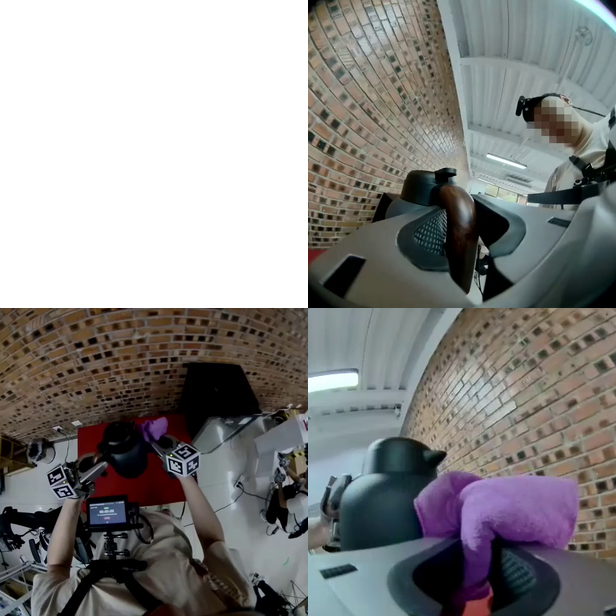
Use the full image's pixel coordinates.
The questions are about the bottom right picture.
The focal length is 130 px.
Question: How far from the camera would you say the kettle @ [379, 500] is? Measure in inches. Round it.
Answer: Approximately 4 inches

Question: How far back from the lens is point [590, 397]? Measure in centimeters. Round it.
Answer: Approximately 32 centimeters

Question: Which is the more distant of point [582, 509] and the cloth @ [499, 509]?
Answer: Point [582, 509]

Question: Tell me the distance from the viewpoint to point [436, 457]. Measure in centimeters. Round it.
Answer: Approximately 16 centimeters

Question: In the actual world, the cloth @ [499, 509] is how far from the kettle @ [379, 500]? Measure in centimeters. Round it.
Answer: Approximately 10 centimeters

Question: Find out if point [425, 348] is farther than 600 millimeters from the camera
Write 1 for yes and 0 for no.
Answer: 1

